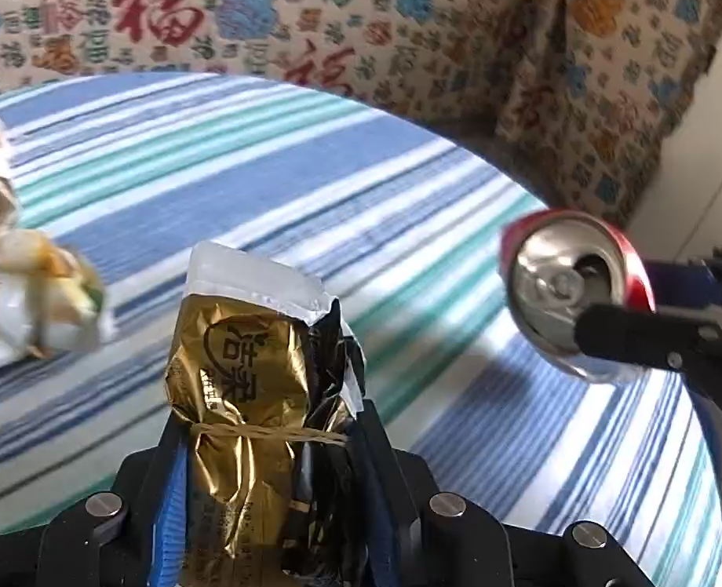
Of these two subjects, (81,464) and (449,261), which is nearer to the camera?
(81,464)

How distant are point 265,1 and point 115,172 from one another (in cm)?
38.7

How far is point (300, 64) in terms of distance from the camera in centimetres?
59.7

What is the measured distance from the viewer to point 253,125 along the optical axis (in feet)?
1.041

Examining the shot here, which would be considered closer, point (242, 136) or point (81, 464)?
point (81, 464)

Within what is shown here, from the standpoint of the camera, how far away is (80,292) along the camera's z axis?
0.150 meters

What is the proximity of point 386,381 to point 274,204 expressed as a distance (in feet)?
0.397

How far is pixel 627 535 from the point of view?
0.170m

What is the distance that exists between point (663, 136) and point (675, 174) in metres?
0.061

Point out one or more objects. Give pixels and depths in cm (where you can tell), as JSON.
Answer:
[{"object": "can", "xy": [570, 292]}, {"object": "white snack wrapper", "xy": [26, 311], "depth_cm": 13.9}]

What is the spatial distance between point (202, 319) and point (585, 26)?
776 mm

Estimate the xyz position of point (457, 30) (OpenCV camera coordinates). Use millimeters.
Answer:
(165, -400, 658)

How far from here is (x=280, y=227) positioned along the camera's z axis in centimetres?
24.8

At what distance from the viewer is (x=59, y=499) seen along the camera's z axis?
127mm

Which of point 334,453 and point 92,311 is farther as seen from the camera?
point 92,311

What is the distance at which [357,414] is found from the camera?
0.105 meters

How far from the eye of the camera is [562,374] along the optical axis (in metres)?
0.223

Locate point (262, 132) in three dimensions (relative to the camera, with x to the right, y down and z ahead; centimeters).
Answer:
(-6.5, -11.1, 31.4)
